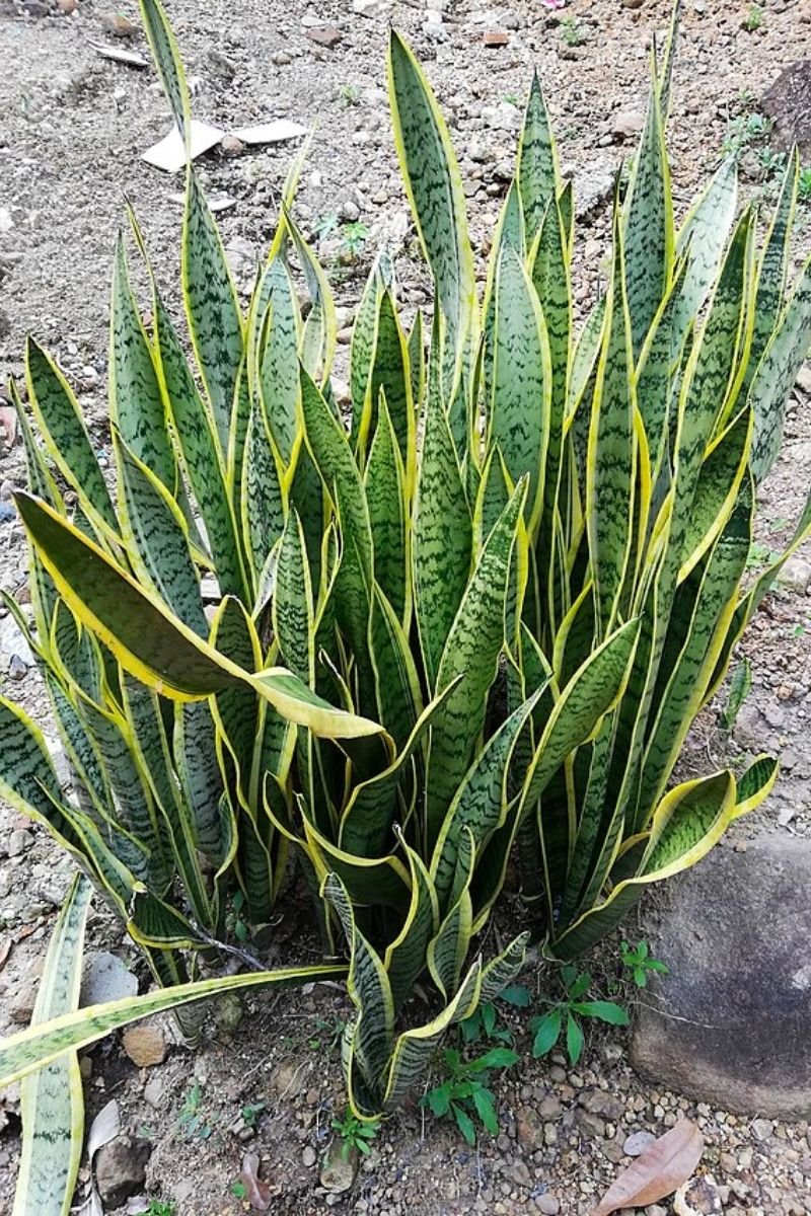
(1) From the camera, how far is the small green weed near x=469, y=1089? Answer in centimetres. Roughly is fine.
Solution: 107 cm, roughly.
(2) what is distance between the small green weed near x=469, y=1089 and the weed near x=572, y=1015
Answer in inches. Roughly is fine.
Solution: Roughly 4 in in a straight line.
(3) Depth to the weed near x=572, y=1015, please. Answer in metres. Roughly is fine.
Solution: Depth: 1.11 m.
